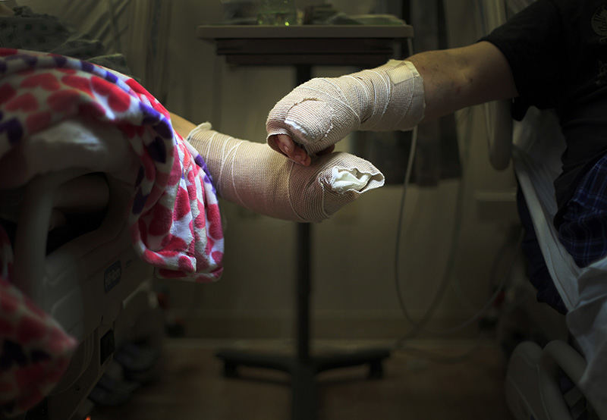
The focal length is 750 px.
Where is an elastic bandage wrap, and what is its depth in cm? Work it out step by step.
Pixel: (282, 177)
Edge pixels: (188, 141), (381, 185)
Size in pixels = √((381 - 188)² + (185 - 141)²) = 198 px
Physical size ≈ 27.0 cm
Depth = focal length × physical size / size in pixels = 750 × 27.0 / 198 = 102.3 cm
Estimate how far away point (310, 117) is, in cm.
93.2
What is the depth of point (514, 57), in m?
1.12
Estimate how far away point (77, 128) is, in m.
0.75
